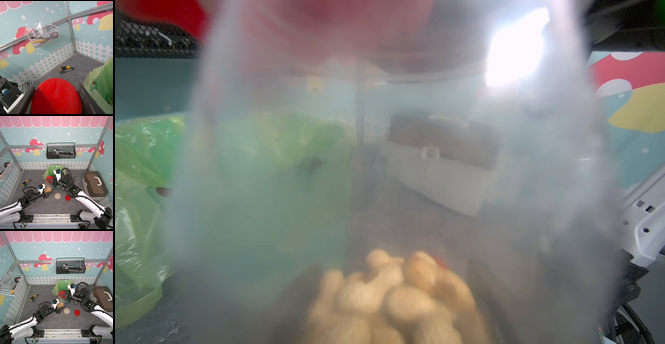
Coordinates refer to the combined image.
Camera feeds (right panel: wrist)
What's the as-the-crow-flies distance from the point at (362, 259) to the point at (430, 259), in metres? Around 0.069 metres
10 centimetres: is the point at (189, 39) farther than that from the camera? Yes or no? Yes
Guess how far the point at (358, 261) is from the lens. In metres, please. Around 0.187 metres
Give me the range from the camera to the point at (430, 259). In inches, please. Around 6.3 inches
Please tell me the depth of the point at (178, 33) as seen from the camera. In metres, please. Around 0.266 metres
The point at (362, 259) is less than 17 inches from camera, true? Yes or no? Yes
